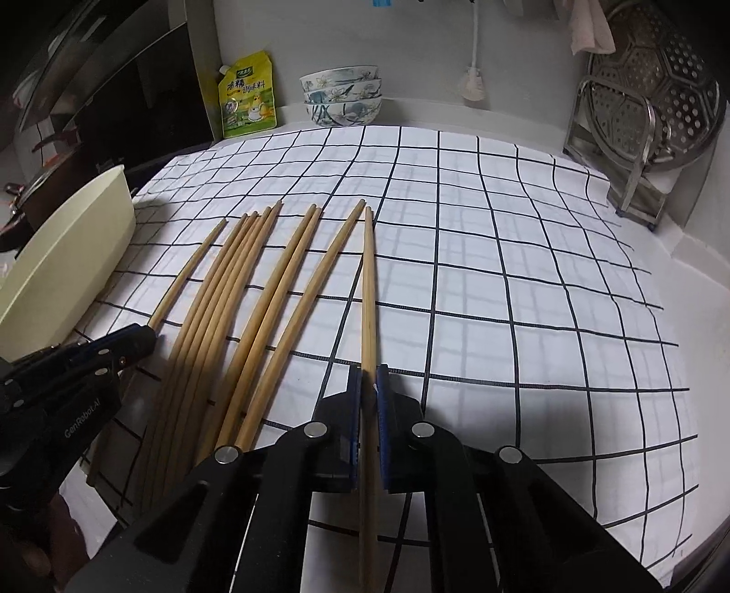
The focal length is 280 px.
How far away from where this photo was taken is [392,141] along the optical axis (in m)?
0.29

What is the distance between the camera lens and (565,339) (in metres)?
0.13

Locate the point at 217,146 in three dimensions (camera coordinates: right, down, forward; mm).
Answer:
(-287, -319, 416)

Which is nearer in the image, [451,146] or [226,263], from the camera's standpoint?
[226,263]

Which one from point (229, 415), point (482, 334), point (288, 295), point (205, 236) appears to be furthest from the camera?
point (205, 236)

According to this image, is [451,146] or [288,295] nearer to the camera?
[288,295]

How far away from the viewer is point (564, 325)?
0.458ft

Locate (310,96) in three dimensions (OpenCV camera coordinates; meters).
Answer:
(-0.078, -0.296, 0.297)

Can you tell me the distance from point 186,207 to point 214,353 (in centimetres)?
22.0

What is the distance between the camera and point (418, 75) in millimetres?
339

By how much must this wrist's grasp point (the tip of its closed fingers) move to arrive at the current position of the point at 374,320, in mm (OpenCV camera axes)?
(3, -32, 20)

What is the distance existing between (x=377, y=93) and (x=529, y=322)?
363 mm

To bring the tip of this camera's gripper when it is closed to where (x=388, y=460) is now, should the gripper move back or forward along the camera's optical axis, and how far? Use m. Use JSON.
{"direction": "back", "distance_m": 0.062}

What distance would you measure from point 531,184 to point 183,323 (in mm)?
346

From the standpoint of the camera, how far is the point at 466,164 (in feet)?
0.88

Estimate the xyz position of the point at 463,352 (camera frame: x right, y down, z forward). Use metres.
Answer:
(0.049, 0.021, 0.136)

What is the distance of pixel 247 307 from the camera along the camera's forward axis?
6.27 inches

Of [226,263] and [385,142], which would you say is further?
[385,142]

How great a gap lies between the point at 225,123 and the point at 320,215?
44.6 centimetres

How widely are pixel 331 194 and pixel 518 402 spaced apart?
0.22 m

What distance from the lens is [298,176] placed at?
26.7 centimetres

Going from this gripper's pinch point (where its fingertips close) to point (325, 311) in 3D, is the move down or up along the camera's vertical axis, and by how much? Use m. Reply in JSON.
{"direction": "up", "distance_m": 0.036}

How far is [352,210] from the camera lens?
0.22m

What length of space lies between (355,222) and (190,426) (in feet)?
0.58

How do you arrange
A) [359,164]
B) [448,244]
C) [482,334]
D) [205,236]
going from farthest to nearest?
[359,164] > [205,236] > [448,244] > [482,334]

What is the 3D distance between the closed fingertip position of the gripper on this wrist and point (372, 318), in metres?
0.04

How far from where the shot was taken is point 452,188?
0.778ft
